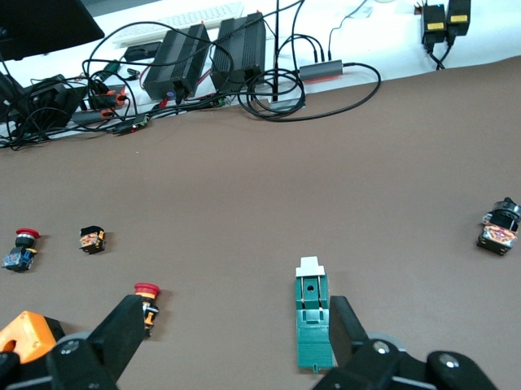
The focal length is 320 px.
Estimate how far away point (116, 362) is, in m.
0.123
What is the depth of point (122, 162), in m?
0.710
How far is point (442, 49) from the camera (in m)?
0.688
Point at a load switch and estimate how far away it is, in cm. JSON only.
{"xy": [313, 325], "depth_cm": 39.8}
